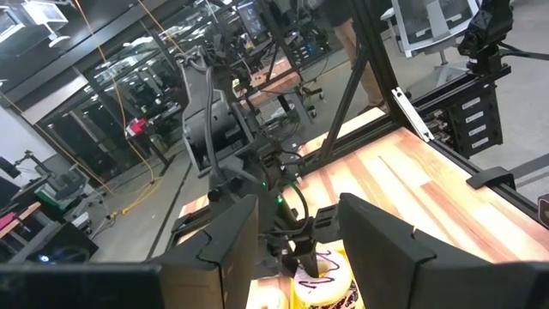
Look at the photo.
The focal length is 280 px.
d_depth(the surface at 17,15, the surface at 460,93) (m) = 2.83
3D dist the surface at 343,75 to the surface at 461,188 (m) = 3.65
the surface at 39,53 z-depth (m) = 4.04
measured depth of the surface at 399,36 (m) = 2.33
